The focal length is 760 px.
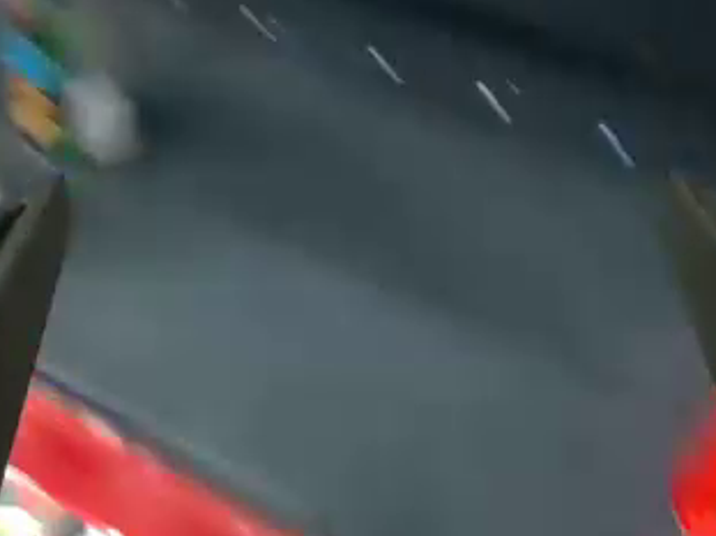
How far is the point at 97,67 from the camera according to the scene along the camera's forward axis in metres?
0.370

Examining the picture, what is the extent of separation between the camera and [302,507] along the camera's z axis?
0.932 feet

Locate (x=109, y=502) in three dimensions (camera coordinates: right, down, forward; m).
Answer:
(-0.093, 0.087, 0.279)

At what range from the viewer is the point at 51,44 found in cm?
34.6

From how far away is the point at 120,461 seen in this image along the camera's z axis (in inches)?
11.34

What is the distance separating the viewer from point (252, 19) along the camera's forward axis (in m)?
0.506

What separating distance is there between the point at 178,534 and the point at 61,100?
0.225 m

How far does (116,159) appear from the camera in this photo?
39.9 cm

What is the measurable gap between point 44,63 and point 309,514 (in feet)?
0.799

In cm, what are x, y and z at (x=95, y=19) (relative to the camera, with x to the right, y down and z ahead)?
(-12.8, -12.1, 35.2)

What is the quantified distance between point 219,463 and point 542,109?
296 mm

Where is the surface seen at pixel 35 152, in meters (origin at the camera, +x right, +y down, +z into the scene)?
(-0.170, -0.061, 0.382)

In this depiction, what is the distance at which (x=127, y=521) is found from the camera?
10.86 inches

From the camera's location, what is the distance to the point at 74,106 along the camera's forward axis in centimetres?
37.7

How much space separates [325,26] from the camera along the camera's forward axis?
1.649 ft
